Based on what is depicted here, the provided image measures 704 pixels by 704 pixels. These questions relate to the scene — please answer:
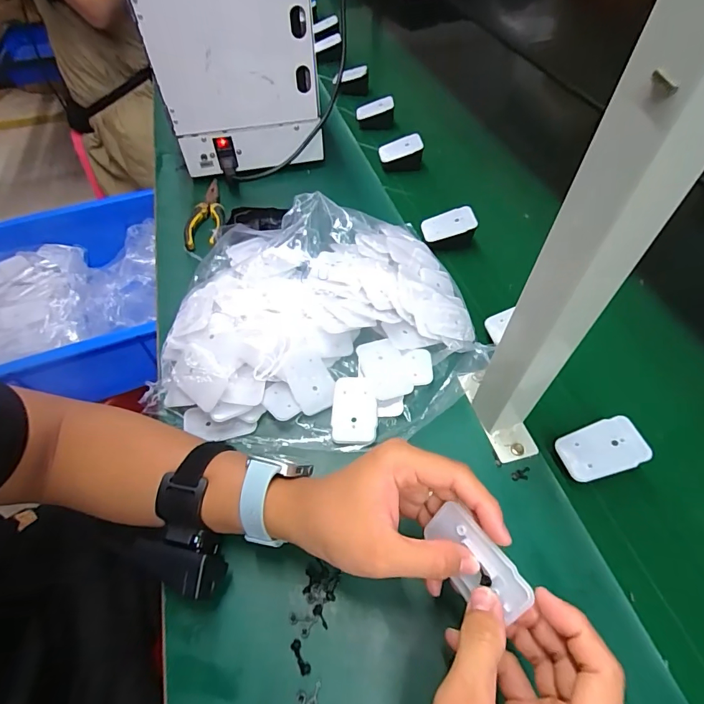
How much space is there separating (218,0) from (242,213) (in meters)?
0.238

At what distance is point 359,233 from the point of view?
0.512 metres

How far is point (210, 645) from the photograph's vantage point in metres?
0.310

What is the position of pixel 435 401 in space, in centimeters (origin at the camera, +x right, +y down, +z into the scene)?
(8.0, 4.7, 40.1)

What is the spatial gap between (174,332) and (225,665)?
296 mm

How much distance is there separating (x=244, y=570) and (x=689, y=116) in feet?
1.288

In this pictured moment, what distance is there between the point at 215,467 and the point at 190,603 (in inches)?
4.38

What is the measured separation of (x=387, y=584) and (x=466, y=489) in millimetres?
136

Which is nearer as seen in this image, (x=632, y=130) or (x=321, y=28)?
(x=632, y=130)

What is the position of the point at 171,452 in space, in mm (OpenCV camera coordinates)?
(-148, 82, 341)

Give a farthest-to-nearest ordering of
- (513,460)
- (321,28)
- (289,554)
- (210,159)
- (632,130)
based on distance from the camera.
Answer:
1. (321,28)
2. (210,159)
3. (513,460)
4. (289,554)
5. (632,130)

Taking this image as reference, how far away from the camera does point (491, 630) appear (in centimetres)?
22.2

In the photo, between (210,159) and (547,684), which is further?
(210,159)

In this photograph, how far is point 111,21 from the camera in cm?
105.5

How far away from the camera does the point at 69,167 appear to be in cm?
223.3

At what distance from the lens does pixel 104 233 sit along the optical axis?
873 mm

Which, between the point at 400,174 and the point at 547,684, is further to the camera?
the point at 400,174

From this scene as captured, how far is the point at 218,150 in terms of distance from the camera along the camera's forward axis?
632 millimetres

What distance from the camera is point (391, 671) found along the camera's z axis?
29.6 cm

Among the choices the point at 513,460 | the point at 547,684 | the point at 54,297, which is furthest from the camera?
the point at 54,297

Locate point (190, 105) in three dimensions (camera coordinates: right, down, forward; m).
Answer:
(-0.224, -0.341, 0.579)

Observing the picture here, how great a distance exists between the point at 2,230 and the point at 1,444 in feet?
2.372

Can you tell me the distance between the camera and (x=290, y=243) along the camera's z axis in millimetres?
458
